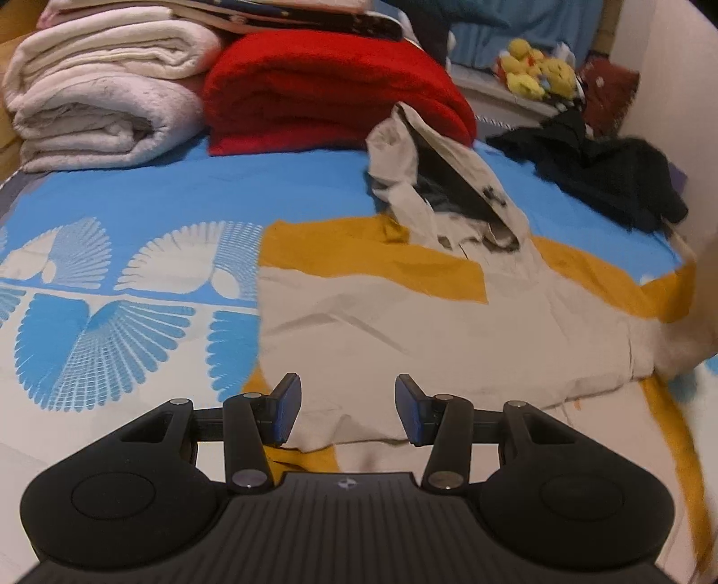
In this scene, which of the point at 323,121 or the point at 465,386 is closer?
the point at 465,386

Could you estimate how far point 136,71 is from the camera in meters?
0.446

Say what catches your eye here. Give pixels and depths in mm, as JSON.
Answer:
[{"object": "bed", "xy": [135, 279], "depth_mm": 360}, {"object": "folded red blanket", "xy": [332, 99], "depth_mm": 534}]

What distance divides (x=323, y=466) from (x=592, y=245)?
67.6 cm

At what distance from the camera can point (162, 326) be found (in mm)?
324

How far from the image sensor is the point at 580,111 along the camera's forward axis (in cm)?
104.5

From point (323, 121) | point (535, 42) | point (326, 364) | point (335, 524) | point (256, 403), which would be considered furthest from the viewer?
point (535, 42)

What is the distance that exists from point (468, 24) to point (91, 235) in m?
1.861

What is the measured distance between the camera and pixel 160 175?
0.526 m

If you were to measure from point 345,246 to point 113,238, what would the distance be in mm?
349

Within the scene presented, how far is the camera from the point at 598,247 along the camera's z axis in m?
0.576

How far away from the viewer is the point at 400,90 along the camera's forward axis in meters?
0.522

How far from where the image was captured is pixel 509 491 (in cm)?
5.3

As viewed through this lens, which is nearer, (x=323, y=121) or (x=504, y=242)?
(x=504, y=242)

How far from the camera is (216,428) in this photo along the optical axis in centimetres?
8.8

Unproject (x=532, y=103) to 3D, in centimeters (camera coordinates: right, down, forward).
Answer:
(67.2, -74.5, 95.6)

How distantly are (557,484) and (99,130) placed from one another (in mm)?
829

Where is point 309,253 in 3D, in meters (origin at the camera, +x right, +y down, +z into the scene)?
(-0.052, -0.059, 0.395)
